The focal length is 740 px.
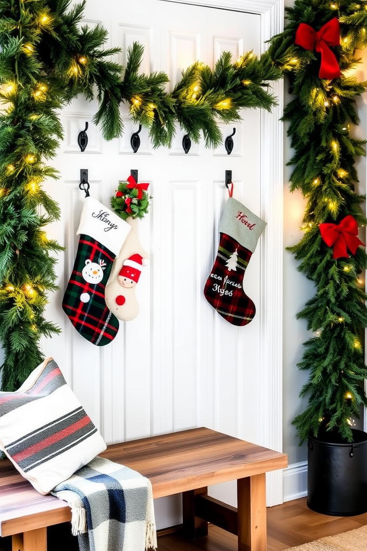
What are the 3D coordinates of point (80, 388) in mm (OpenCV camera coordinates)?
(-399, 436, 2852)

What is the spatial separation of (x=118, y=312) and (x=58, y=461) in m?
0.74

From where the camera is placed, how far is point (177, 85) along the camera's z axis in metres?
2.93

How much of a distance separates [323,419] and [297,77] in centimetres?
154

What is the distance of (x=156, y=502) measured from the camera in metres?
3.07

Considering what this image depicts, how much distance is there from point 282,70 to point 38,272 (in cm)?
139

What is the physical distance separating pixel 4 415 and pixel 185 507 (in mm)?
1108

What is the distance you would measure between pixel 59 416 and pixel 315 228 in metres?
1.59

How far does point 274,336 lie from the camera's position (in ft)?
11.0

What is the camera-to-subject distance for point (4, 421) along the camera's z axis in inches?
89.0

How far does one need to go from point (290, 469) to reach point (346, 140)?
154cm

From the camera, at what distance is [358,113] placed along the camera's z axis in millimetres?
3482

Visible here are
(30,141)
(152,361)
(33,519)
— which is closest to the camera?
(33,519)

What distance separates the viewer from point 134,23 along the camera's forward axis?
2.91 m

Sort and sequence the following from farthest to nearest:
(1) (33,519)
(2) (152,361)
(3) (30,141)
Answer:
(2) (152,361) > (3) (30,141) > (1) (33,519)

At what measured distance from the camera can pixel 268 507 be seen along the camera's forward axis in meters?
3.36

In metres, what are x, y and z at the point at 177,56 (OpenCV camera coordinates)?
(-0.02, -0.89, 3.03)

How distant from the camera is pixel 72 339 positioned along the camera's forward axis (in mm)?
2821

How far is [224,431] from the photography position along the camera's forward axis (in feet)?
10.7

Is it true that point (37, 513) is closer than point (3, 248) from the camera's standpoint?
Yes

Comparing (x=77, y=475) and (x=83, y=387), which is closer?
(x=77, y=475)

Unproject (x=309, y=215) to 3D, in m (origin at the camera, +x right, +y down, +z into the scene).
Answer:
(0.58, -0.28, 3.41)
